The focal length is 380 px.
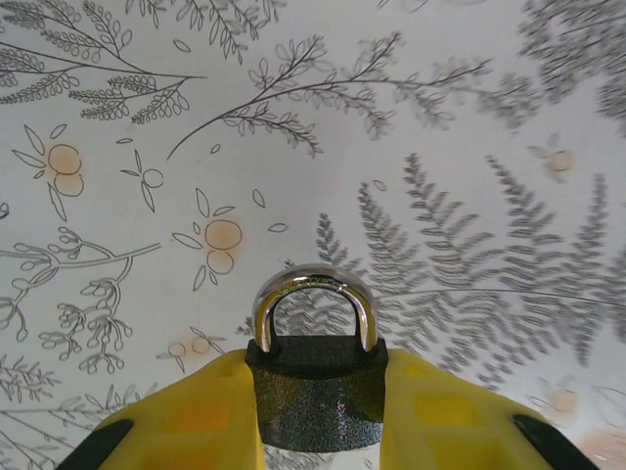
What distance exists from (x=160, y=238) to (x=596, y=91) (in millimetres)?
163

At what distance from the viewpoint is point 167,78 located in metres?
0.124

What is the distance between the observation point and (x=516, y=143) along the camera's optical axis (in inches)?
5.36

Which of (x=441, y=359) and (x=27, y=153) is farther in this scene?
(x=441, y=359)

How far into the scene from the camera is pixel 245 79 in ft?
0.413

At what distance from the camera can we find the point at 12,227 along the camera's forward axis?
0.130m

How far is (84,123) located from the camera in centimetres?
12.5

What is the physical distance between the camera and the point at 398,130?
13.3 centimetres

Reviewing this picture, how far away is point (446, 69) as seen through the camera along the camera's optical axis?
0.425 ft

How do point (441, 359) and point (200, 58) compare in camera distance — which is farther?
point (441, 359)

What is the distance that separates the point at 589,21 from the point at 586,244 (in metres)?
0.079

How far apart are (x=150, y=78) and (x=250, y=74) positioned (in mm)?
33

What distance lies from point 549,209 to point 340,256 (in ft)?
0.263

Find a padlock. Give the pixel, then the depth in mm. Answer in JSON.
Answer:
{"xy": [316, 377], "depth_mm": 79}

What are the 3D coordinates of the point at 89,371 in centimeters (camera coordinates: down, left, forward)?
(5.1, 8.5, 14.2)

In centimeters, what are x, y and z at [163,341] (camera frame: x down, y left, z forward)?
(3.9, 5.7, 14.2)

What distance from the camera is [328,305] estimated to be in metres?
0.143
